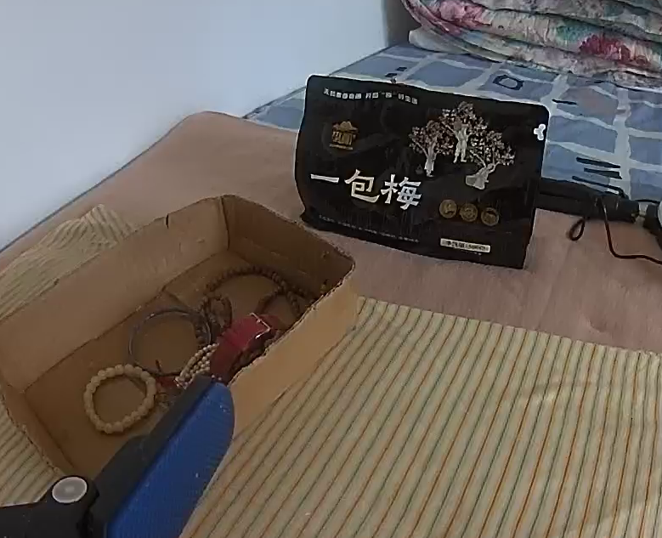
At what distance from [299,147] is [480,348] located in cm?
26.2

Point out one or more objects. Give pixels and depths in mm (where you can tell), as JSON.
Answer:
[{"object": "black snack pouch", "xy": [425, 182], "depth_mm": 476}, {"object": "red watch", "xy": [240, 340], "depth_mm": 336}, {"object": "cream bead bracelet", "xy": [120, 398]}, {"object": "open cardboard box", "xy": [304, 251], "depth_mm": 428}]

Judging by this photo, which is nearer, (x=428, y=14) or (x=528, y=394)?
(x=528, y=394)

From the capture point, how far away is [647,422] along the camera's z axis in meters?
0.310

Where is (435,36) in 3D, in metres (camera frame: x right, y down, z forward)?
(0.231, -0.550, 1.133)

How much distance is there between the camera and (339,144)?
0.496 meters

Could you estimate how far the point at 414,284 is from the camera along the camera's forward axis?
1.523 ft

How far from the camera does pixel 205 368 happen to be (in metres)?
0.373

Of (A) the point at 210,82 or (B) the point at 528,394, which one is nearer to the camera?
(B) the point at 528,394

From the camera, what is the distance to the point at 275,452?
330 millimetres

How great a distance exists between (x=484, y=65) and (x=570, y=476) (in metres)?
0.990

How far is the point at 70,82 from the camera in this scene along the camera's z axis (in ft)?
1.834

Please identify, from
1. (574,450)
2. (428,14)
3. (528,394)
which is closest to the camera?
(574,450)

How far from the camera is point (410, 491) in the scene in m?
0.300

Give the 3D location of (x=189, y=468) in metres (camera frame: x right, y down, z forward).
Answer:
(-0.028, 0.038, 0.093)

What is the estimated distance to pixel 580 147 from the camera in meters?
0.716

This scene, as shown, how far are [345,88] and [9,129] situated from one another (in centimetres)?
39.3

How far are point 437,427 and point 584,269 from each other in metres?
0.240
